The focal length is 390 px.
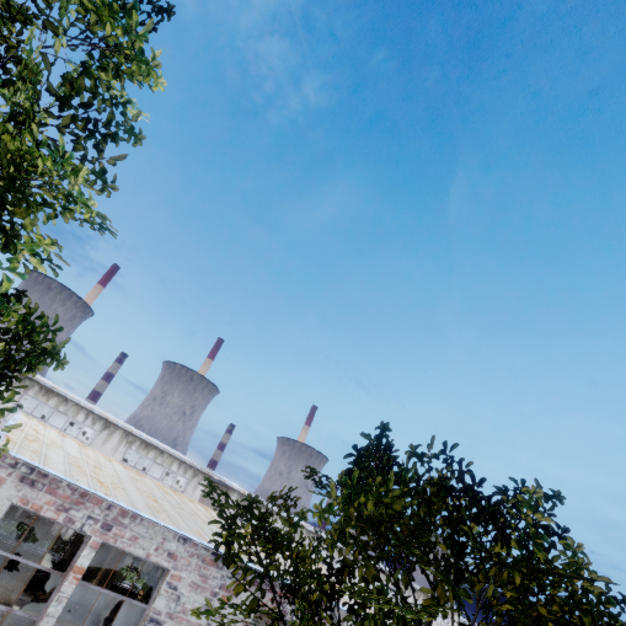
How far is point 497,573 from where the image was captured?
5.23 metres

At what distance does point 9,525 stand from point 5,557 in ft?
24.8

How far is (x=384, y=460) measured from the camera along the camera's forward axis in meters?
7.17

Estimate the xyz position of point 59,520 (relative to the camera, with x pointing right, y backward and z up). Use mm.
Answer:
(-5185, -7591, -4248)

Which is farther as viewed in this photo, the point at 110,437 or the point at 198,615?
the point at 110,437

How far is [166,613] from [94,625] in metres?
10.7

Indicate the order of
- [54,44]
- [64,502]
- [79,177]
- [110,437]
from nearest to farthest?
[79,177] < [54,44] < [64,502] < [110,437]

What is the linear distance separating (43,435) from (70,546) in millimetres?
10410

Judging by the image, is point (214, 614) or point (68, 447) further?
point (68, 447)

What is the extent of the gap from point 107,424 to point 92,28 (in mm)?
28134

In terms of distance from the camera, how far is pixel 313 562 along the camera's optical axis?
6.38 meters

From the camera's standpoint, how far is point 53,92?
5130 millimetres

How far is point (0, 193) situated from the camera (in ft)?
13.0

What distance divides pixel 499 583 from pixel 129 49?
869 centimetres

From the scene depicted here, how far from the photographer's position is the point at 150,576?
18.9 m

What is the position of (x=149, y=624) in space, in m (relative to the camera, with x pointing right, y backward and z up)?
(-3.57, -8.17, -6.75)

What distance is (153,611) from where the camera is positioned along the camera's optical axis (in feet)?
27.1

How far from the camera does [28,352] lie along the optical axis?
5612 millimetres

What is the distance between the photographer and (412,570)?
5.51 metres

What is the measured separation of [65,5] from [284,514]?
36540 millimetres

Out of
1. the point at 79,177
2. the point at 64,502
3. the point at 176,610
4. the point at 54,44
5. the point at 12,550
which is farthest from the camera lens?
the point at 12,550

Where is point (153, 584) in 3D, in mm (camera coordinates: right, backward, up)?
(-7502, -17619, -12685)

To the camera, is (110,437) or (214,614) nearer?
(214,614)
